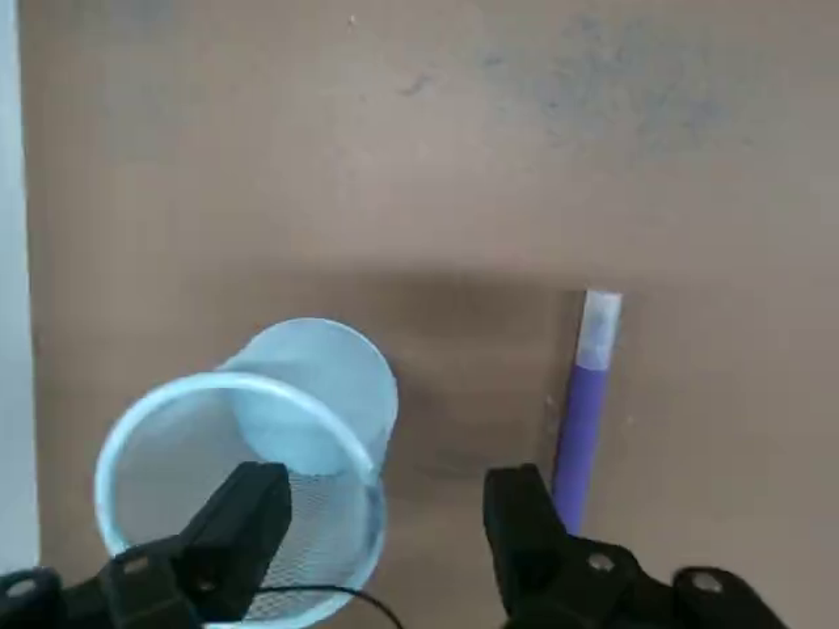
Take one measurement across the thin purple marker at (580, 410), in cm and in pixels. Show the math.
Actual span ~ 1.5 cm
Endpoints: (567, 408), (599, 414)
Apparent span = sqrt((599 - 567)**2 + (414 - 408)**2) = 33 px
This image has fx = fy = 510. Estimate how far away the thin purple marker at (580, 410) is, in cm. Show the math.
Distance from the camera = focal length * actual span / apparent span = 510 * 1.5 / 33 = 23.2 cm
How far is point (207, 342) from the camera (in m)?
0.245
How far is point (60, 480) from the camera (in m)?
0.262
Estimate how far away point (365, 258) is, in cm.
23.4
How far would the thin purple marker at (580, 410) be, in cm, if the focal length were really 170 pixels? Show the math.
Distance from the camera = focal length * actual span / apparent span = 170 * 1.5 / 33 = 7.7 cm
